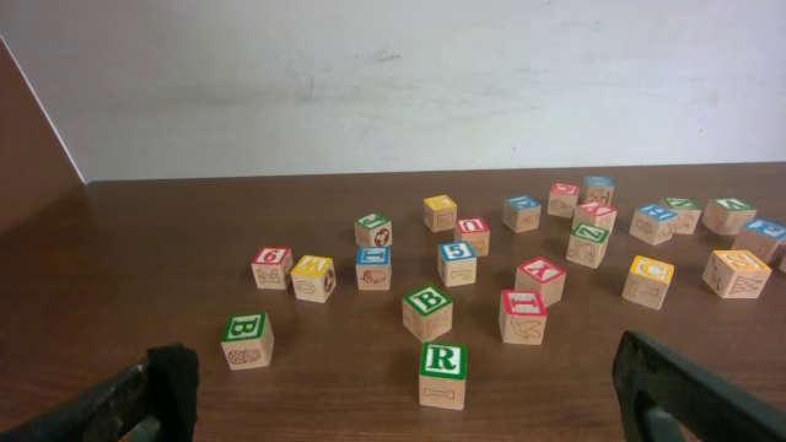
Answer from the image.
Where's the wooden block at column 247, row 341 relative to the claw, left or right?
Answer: Left
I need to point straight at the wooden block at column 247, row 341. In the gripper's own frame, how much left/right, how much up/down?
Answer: 11 centimeters to the left and 14 centimeters down
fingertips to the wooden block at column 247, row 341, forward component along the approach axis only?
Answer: 15 centimeters
